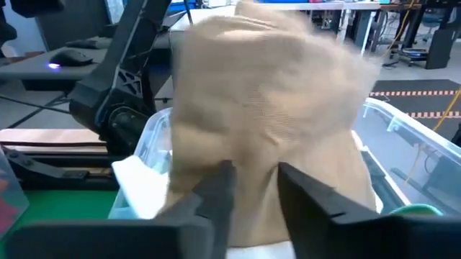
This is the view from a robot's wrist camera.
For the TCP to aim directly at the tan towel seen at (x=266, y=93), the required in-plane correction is 0.4 cm to the right and 3.5 cm up.
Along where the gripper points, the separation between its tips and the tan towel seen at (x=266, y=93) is 0.5 cm.
